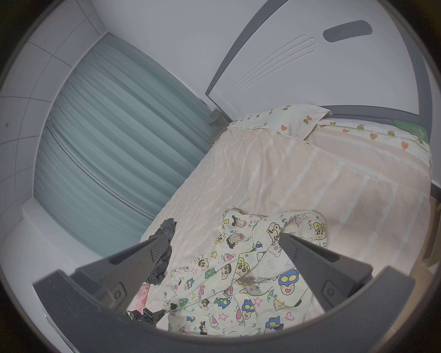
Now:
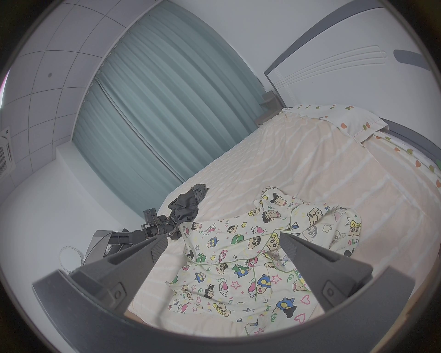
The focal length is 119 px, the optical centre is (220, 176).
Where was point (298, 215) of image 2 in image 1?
[258, 234]
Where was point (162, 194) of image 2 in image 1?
[136, 237]
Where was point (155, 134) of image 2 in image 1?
[112, 177]
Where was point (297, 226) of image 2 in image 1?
[260, 244]
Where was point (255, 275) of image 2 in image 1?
[238, 302]
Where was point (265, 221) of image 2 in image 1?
[231, 247]
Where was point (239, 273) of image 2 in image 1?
[223, 304]
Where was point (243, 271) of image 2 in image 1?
[225, 302]
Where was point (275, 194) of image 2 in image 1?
[233, 216]
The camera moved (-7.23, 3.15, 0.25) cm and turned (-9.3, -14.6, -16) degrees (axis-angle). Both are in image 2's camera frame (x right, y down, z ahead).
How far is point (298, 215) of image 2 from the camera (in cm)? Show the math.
Match in image 1: (258, 234)
Lens distortion: too large to triangulate
Depth ~ 26.7 cm
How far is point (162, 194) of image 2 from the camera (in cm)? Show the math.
Match in image 1: (136, 237)
Lens distortion: too large to triangulate
Depth ~ 202.6 cm
